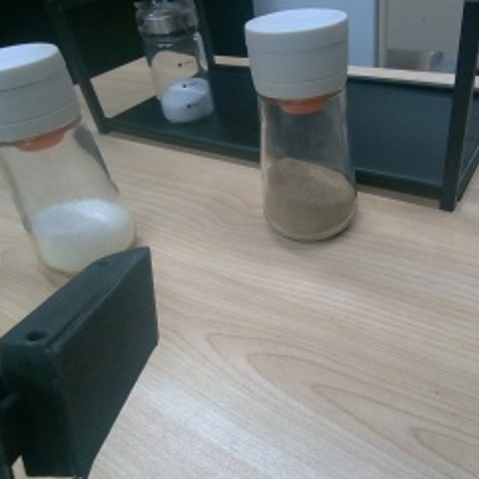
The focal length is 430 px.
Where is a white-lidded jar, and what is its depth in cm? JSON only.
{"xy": [10, 86], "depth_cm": 21.5}
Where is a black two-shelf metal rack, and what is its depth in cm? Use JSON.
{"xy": [424, 124], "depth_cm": 41.5}
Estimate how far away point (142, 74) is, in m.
0.682
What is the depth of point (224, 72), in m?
0.597
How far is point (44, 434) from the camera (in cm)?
6.4
